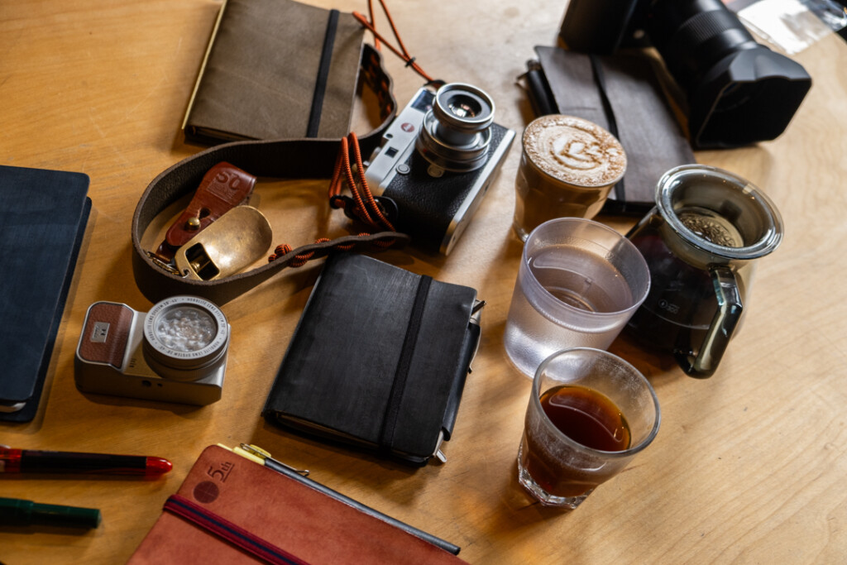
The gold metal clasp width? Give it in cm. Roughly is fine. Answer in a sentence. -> The true width of the gold metal clasp is 3 centimetres.
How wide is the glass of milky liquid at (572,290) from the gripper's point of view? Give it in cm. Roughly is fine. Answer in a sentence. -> Width-wise, the glass of milky liquid at (572,290) comes in at 8 centimetres.
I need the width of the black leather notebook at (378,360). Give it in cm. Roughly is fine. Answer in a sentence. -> A grasp on the black leather notebook at (378,360) requires a jaw opening of about 12 centimetres.
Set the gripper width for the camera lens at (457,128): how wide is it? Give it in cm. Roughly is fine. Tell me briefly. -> The camera lens at (457,128) has a width of 4 centimetres.
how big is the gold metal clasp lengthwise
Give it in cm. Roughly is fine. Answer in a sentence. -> The estimated length of the gold metal clasp is 6 centimetres.
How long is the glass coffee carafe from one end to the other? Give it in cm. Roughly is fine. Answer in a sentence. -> The real-world length of the glass coffee carafe comes to approximately 12 centimetres.
